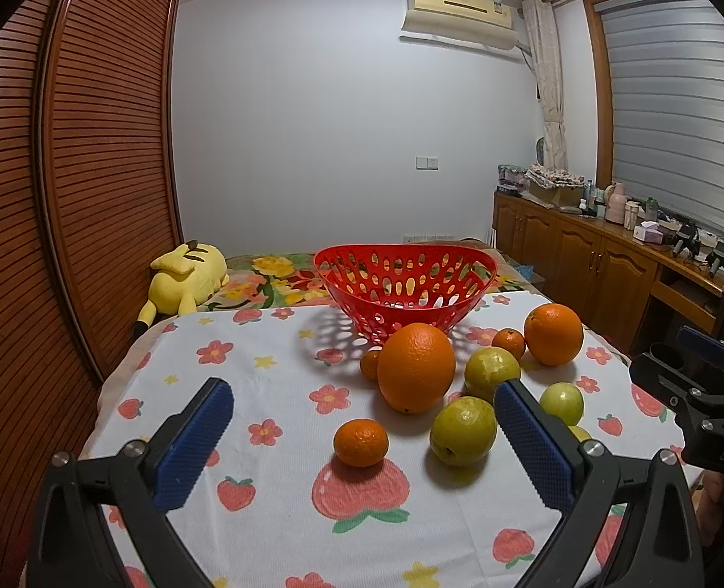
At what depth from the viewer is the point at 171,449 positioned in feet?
0.209

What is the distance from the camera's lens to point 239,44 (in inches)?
61.21

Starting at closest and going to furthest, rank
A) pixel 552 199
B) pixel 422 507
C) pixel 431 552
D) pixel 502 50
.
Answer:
pixel 431 552 < pixel 422 507 < pixel 552 199 < pixel 502 50

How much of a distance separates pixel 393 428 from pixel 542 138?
103.69 inches

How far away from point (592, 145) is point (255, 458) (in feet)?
7.861

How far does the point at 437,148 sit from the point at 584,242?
4.139ft

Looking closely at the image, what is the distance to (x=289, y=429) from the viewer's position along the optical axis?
0.920 ft

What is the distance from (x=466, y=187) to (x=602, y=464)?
8.151 ft

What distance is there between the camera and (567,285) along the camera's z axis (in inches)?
61.31

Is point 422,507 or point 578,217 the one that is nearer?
point 422,507

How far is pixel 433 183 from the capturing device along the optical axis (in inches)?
87.09

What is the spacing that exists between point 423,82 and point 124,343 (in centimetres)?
233.7

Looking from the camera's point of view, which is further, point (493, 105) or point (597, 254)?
point (493, 105)

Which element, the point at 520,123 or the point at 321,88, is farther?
the point at 520,123

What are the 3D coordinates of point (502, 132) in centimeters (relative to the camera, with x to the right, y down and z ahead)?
(111.8, -128.8, 207.1)

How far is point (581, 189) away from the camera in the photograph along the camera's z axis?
5.067 feet

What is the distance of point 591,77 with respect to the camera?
1290 mm

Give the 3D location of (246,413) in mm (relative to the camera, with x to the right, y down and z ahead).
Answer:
(-121, 126, 297)

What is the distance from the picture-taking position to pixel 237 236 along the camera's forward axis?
2188 mm

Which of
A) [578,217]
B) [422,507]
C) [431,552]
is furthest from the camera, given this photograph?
[578,217]

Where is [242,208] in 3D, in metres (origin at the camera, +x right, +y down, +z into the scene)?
(-0.870, -0.623, 2.105)

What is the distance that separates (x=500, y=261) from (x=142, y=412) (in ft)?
5.163

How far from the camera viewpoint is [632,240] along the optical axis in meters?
1.063
